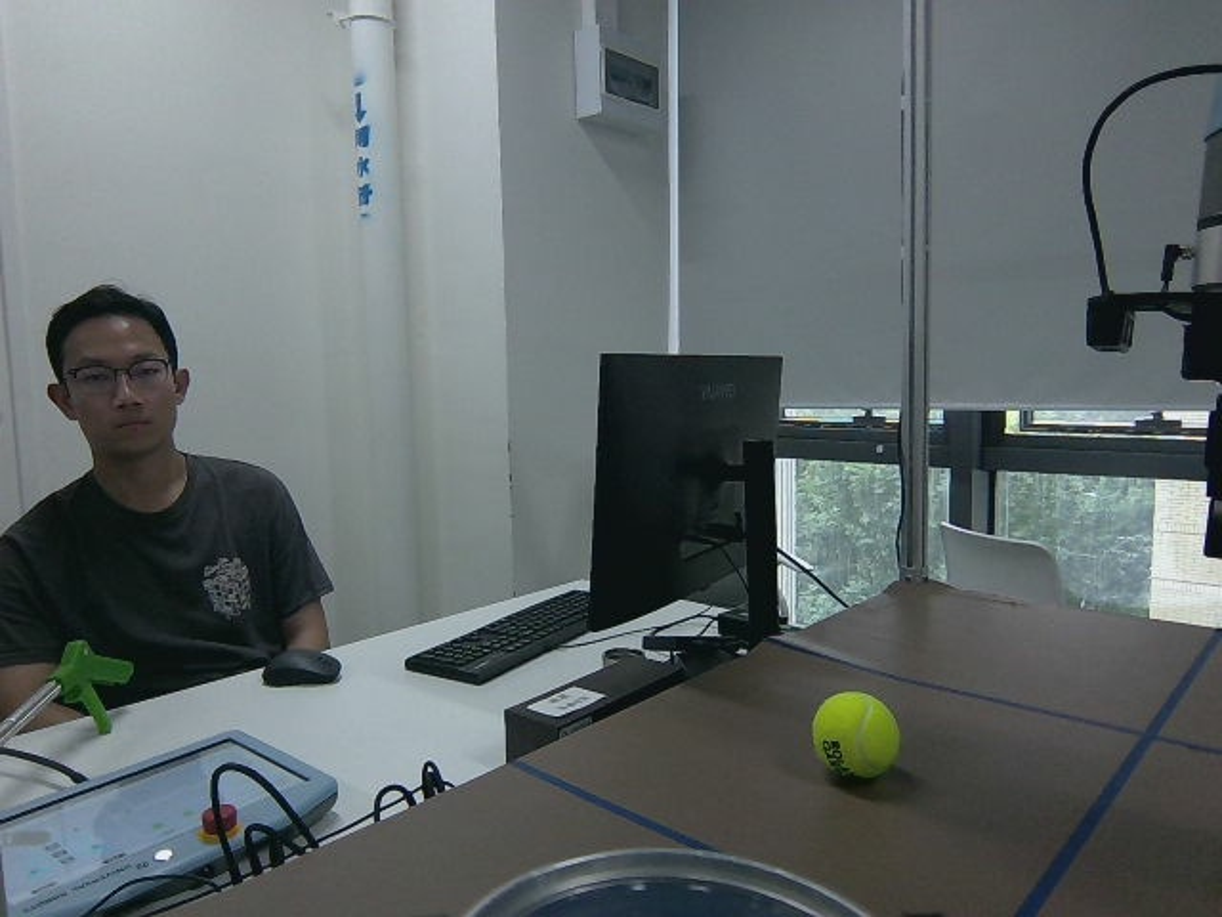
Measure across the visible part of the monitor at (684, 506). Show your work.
True size ≈ 31.3 cm
Opposite edges: (683, 597), (688, 357)
Size in the image = √((688 − 683)² + (597 − 357)²) = 240 px
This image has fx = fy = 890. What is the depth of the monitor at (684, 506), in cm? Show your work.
Distance from the camera = focal length × true size / size in the image = 890 × 31.3 / 240 = 116.1 cm
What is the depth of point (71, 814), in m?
0.832
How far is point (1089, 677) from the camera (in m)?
0.922
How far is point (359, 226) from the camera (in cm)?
249.0
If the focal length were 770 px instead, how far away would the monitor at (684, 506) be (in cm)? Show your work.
Distance from the camera = focal length × true size / size in the image = 770 × 31.3 / 240 = 100.4 cm
